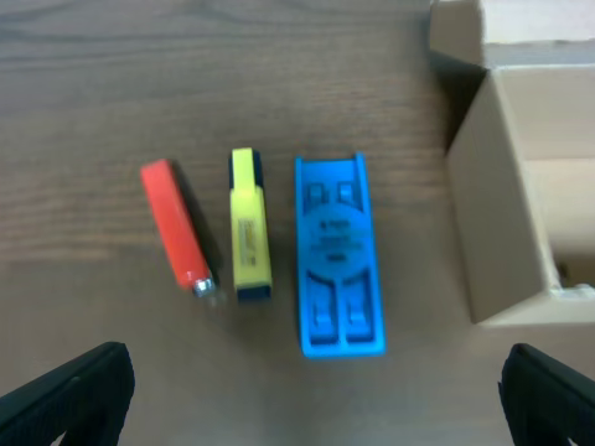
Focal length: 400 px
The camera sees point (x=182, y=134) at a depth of 0.343m.
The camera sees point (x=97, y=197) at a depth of 0.323m.
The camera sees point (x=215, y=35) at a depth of 0.386m.
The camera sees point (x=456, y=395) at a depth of 0.252m.
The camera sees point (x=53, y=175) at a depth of 0.334m.
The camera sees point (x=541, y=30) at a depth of 0.334m.
